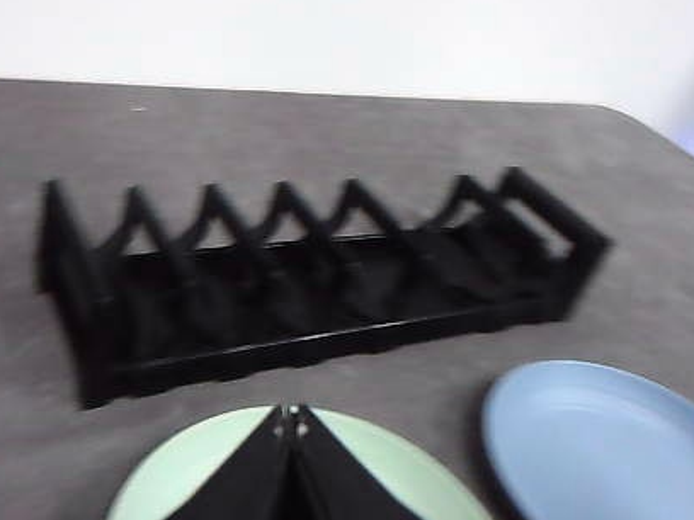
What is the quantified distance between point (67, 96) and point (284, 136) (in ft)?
0.695

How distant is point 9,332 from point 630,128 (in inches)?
35.81

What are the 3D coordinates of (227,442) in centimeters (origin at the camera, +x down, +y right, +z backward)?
(9.7, -6.3, -40.2)

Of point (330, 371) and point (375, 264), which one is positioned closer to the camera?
point (330, 371)

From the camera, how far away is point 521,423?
1.682 ft

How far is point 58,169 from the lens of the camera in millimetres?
609

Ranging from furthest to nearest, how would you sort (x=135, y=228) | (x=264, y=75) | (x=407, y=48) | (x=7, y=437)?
(x=407, y=48)
(x=264, y=75)
(x=135, y=228)
(x=7, y=437)

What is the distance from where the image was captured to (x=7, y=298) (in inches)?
18.54

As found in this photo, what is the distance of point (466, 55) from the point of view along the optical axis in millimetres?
976

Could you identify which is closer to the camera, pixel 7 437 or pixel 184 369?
pixel 7 437

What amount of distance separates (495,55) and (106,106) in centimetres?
51.1

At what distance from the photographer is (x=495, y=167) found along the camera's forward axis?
0.863 m

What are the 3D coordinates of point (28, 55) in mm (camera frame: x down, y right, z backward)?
(-192, -298, -708)

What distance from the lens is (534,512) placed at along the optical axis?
44.4cm

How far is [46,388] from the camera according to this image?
421 mm

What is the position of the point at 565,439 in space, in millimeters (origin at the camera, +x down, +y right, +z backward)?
(118, 142, -516)

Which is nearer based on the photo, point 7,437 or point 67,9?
point 7,437

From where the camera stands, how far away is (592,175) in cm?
92.0

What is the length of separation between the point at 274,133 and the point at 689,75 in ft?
2.471

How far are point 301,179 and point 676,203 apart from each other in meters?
0.470

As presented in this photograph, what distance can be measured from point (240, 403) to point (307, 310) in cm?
8.3

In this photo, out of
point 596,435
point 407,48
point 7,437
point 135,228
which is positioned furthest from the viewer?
point 407,48

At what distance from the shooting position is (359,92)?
930 millimetres
